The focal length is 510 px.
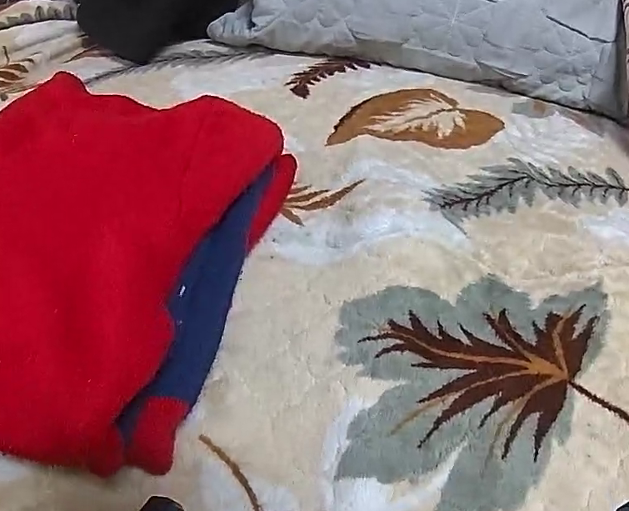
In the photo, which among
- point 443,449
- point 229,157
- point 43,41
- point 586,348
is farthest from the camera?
point 43,41

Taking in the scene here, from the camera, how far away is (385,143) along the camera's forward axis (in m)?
0.376

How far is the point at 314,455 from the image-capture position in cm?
17.8

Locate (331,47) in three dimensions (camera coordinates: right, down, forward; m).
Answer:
(0.011, -0.221, 0.514)

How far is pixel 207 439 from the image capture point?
18.4cm

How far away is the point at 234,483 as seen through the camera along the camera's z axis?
6.67 inches

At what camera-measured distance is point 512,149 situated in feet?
1.307

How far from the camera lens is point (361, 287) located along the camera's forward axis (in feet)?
0.799

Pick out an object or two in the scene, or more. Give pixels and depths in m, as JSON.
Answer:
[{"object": "red garment", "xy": [43, 275], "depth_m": 0.175}]

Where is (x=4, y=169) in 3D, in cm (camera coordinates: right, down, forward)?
(-16.2, -5.2, 23.2)

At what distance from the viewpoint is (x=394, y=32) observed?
1.621ft

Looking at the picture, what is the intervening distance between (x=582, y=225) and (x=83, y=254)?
0.290 meters

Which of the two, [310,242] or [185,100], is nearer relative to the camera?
[310,242]

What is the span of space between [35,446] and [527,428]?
18.6 centimetres

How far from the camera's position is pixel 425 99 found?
0.454 m

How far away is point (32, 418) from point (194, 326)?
0.073 m

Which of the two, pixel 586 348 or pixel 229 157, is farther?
pixel 229 157

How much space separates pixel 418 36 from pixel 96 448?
487 mm
